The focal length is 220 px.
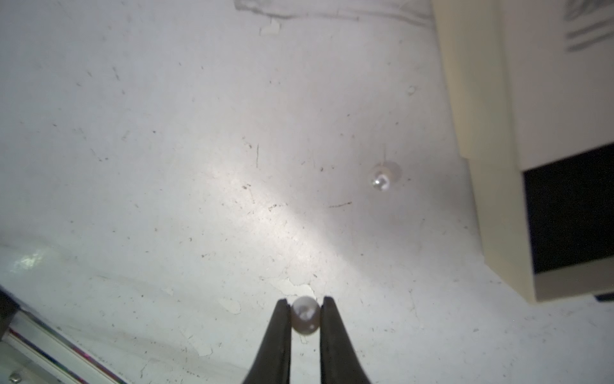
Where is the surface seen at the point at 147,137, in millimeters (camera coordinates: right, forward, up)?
(-93, 129, 28)

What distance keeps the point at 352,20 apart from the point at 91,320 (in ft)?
0.88

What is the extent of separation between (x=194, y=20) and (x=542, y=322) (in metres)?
0.26

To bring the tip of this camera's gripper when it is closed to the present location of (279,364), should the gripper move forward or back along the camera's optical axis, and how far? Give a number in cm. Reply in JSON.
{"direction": "back", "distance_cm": 3.3}

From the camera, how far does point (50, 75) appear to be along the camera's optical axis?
0.12 m

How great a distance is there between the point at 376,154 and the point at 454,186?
47 millimetres

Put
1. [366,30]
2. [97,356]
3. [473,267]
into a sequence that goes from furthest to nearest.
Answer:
[97,356]
[473,267]
[366,30]

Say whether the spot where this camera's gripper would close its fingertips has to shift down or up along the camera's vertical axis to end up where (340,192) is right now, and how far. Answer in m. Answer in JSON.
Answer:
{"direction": "up", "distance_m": 0.048}

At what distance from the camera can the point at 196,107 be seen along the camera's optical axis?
12.2 centimetres

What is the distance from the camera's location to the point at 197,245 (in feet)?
0.48

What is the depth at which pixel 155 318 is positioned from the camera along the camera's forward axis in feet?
0.54

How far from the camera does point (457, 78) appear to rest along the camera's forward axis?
101 mm

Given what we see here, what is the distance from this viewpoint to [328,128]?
11.9cm

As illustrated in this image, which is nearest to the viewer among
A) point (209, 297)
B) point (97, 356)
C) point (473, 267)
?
point (473, 267)

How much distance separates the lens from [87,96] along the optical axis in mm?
127

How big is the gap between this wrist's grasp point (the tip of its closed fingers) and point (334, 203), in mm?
57

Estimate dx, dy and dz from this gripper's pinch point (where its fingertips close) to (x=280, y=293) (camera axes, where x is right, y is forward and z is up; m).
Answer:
(-0.016, 0.053, -0.017)

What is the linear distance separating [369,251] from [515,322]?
4.10 inches

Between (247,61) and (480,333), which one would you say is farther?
(480,333)

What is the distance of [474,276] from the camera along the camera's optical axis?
0.13 m

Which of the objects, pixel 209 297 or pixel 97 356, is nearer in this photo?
pixel 209 297

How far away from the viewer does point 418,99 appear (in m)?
0.11

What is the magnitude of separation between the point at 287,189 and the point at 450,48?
106 mm

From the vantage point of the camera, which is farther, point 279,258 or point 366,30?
point 279,258

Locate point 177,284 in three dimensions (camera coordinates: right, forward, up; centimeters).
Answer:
(-9.0, 15.5, -6.5)

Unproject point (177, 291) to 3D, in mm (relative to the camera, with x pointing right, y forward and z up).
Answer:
(-91, 156, -70)

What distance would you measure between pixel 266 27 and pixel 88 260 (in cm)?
19.2
